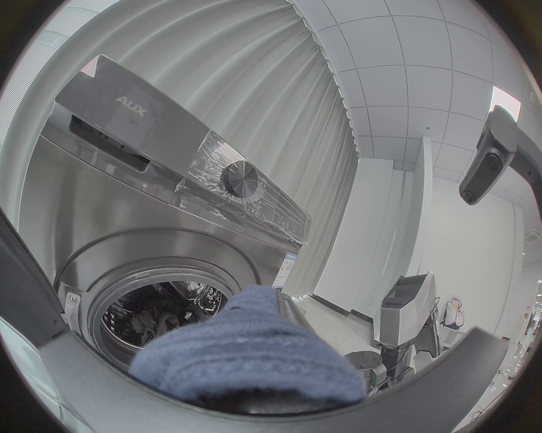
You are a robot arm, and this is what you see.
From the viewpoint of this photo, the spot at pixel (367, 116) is 1758 millimetres away.
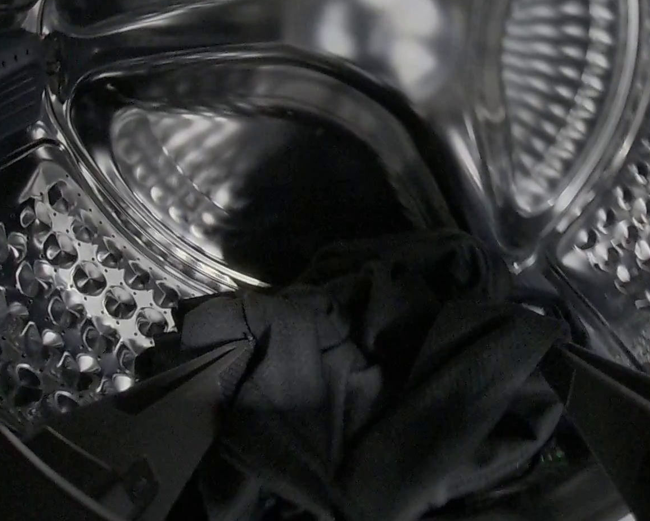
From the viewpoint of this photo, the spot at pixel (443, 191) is 193 millimetres away.
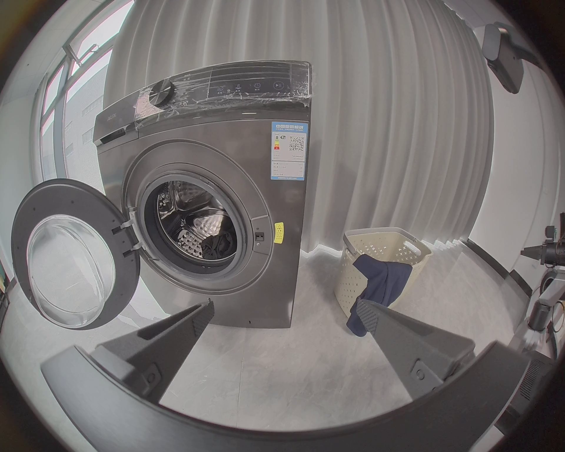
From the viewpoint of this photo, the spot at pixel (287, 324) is 547 millimetres away.
